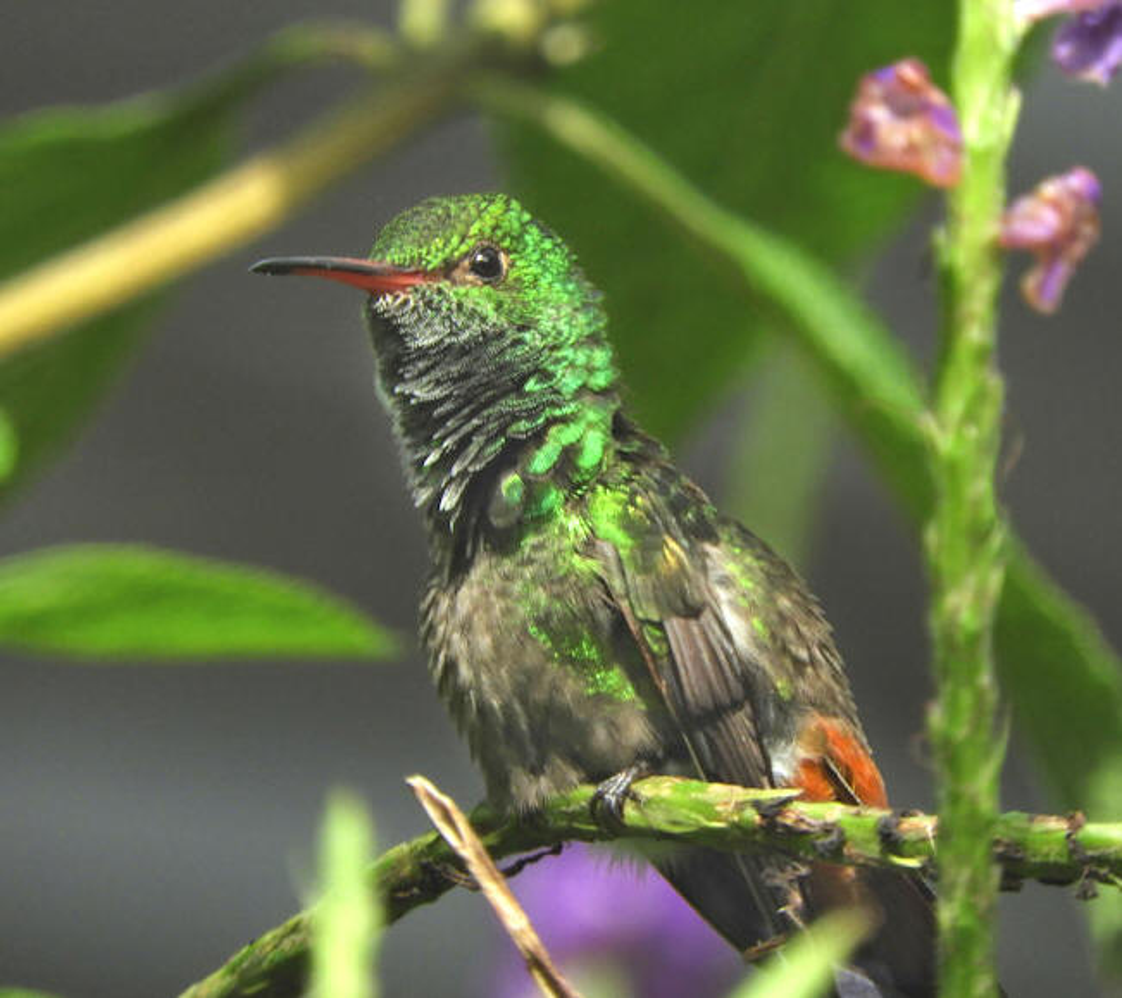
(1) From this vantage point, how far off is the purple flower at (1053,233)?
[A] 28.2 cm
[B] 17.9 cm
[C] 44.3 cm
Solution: A
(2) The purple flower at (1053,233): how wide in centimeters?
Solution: 0.9 cm
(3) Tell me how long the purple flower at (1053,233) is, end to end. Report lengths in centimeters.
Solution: 1.4 cm
